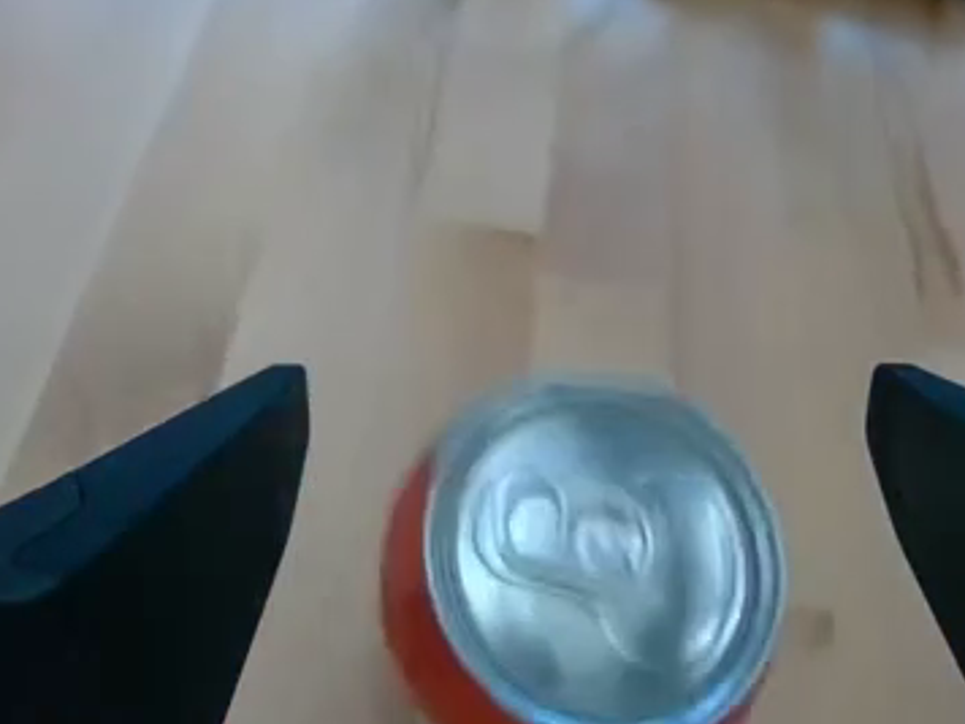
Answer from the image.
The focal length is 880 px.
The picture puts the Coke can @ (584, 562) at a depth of 5 inches.
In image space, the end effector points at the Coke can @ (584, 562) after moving down.
